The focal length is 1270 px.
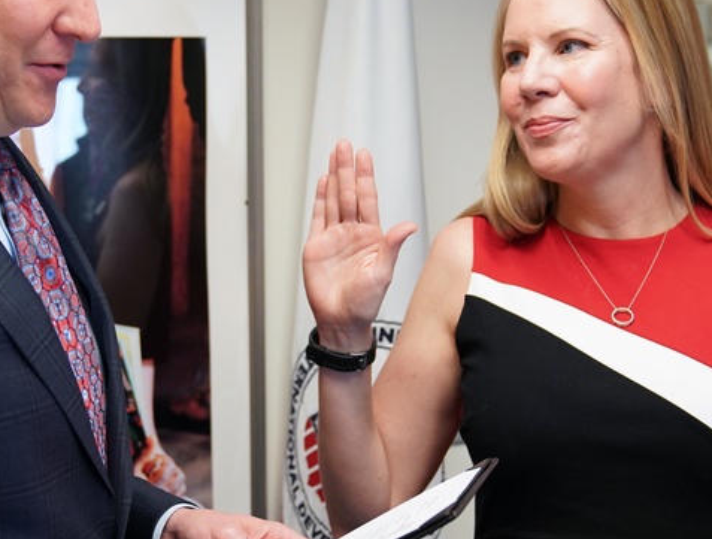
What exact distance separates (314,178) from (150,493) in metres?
0.98

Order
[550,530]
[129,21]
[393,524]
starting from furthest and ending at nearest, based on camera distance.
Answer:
[129,21] → [550,530] → [393,524]

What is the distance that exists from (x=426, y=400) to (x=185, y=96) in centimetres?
87

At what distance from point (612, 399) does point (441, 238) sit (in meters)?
0.35

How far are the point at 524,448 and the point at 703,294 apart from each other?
0.97 feet

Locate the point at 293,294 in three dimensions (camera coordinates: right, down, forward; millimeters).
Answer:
(-119, 48, 2399)

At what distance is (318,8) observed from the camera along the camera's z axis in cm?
238

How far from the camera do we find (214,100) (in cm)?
230

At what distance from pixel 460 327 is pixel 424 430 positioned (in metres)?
0.15

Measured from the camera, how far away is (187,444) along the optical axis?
235cm

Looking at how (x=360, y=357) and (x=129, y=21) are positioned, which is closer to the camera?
(x=360, y=357)

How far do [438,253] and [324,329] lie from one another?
9.2 inches

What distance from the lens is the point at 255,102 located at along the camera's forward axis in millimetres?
2321

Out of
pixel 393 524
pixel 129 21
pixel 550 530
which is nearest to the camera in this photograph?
pixel 393 524

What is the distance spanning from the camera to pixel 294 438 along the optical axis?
90.7 inches

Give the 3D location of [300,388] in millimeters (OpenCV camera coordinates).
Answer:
(-101, 217, 2298)

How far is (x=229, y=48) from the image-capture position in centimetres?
230

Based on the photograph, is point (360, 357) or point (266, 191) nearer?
point (360, 357)

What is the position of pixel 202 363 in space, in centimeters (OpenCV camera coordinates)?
(-29, 18, 235)

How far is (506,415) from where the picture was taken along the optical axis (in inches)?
61.5

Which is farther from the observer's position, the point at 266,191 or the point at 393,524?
the point at 266,191

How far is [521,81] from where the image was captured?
5.27 feet

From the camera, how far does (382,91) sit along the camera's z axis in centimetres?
227
